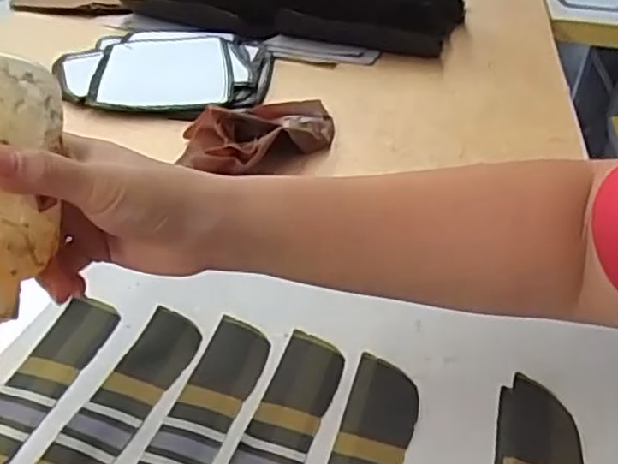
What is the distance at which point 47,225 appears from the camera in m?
0.287

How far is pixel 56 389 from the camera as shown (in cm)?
36.6

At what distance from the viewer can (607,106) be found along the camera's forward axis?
1.949 meters

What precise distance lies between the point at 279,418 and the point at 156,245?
0.398ft

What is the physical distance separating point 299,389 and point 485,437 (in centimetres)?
10.2

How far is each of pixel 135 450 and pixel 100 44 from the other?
65.9 centimetres

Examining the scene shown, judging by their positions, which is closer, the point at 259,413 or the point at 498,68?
the point at 259,413

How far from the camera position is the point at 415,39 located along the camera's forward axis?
0.907m

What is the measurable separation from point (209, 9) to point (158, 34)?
7.6cm

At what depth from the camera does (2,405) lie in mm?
351

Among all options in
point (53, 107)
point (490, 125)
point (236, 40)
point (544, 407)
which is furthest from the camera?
point (236, 40)

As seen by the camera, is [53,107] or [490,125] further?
[490,125]

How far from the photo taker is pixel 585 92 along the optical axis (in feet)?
6.373

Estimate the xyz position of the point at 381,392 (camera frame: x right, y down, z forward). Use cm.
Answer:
(3.9, 9.0, 38.1)

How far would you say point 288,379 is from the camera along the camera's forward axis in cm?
38.7

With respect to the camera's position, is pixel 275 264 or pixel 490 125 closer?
pixel 275 264

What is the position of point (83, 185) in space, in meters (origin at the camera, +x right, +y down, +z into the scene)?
(-0.096, -0.020, 0.278)

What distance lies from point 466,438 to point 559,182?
141 mm

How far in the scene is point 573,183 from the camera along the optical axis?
359 millimetres

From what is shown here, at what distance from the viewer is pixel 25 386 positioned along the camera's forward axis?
36.5cm

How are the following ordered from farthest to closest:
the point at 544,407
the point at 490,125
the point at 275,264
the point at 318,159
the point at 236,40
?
the point at 236,40, the point at 490,125, the point at 318,159, the point at 544,407, the point at 275,264

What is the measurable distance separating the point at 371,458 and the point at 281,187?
145mm

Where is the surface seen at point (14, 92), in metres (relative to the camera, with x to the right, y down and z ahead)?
(-0.124, -0.059, 0.274)
